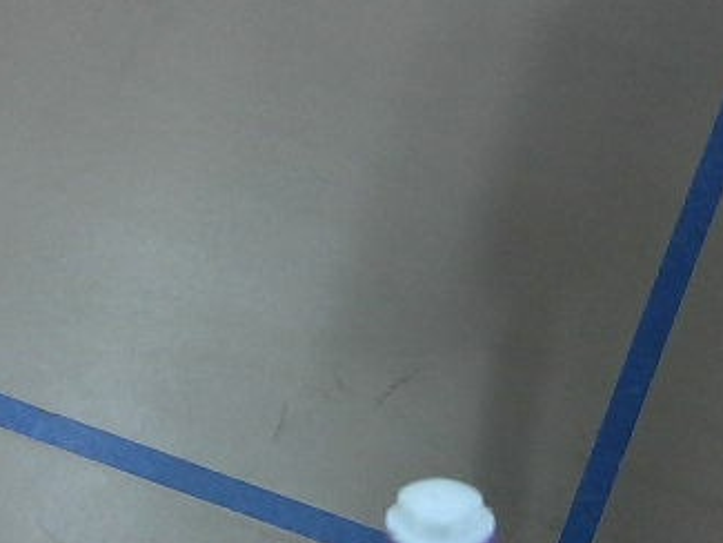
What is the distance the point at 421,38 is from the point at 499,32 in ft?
0.08

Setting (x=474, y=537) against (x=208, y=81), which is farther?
(x=208, y=81)

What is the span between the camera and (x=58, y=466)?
324mm

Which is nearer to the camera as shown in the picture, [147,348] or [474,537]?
[474,537]

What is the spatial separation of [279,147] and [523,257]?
0.272 ft

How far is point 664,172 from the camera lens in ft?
1.05

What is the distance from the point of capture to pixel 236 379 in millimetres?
323

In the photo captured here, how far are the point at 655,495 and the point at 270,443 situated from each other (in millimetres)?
122

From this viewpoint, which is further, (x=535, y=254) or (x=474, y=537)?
(x=535, y=254)

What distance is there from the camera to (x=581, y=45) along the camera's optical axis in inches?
12.45

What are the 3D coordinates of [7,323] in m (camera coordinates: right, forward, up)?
(-0.110, 0.321, -0.016)

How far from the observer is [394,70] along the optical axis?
316 millimetres

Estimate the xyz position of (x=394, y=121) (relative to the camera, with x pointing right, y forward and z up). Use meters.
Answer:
(0.010, 0.318, 0.046)

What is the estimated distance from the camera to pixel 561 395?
324mm

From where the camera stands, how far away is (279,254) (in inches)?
12.61

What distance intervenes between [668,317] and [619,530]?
0.227 feet

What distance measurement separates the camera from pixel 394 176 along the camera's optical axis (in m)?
0.32

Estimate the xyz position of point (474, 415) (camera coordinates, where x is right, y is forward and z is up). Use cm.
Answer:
(3.6, 32.4, -4.5)

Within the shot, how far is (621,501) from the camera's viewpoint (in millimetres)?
326

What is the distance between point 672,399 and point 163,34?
0.638ft

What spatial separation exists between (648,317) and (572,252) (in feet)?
0.10
